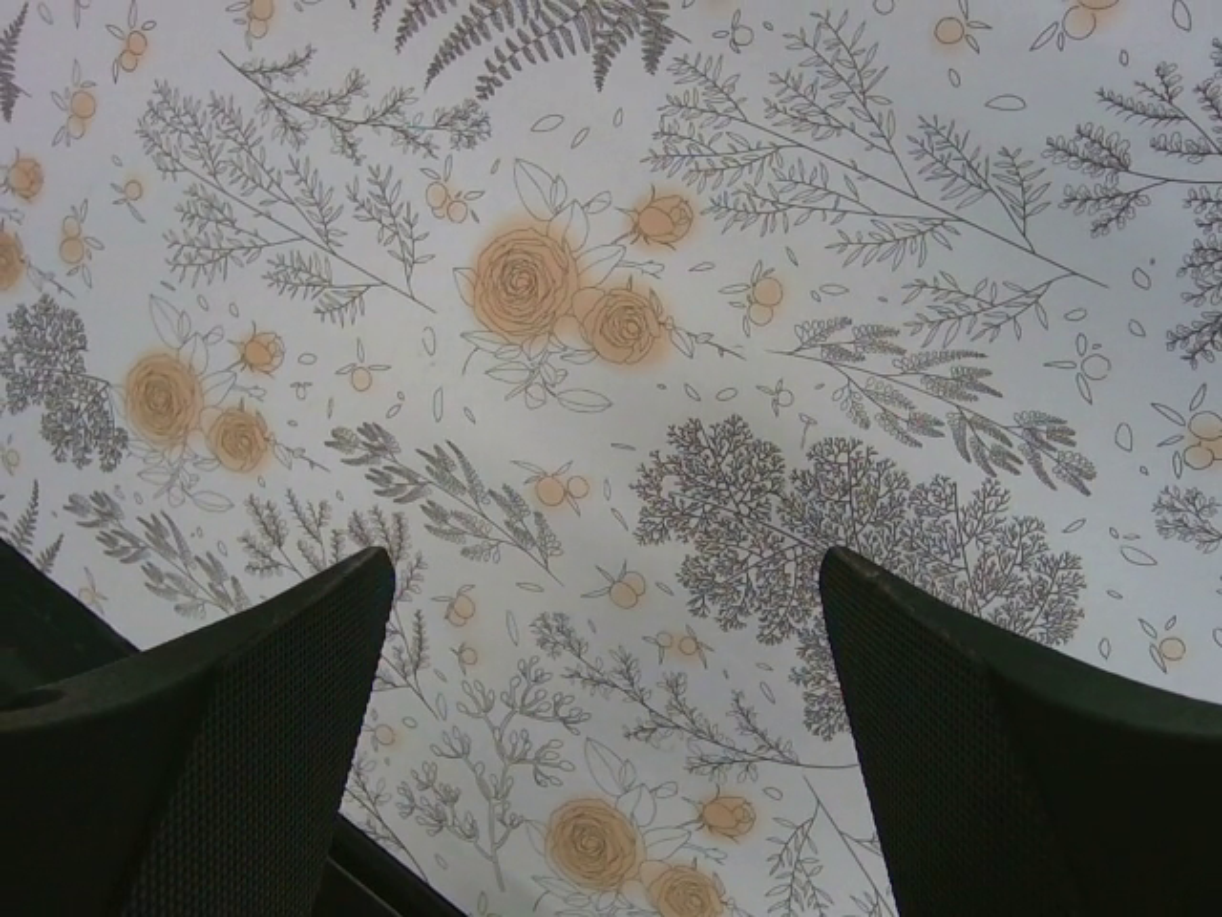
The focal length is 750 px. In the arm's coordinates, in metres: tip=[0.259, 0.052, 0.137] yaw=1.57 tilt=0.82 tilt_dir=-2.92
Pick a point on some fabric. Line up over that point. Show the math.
Fabric: pixel (600, 306)
Spot straight below the gripper: (690, 492)
Offset right in the image ≈ -0.033 m
Offset up in the image ≈ 0.067 m
Image right, in the arm's axes = (cos(yaw), sin(yaw)) = (cos(1.57), sin(1.57)) = (0.001, 1.000)
Image up, in the arm's axes = (-sin(yaw), cos(yaw)) = (-1.000, 0.001)
Move = offset right · image right + offset up · image up = -0.033 · (0.001, 1.000) + 0.067 · (-1.000, 0.001) = (-0.067, -0.033) m
New position = tip + move = (0.259, 0.052) + (-0.067, -0.033) = (0.192, 0.019) m
Length of the move = √((-0.067)² + (-0.033)²) = 0.075 m
Lined up before the move (within 0.02 m)? 0.075 ≥ 0.02, so no
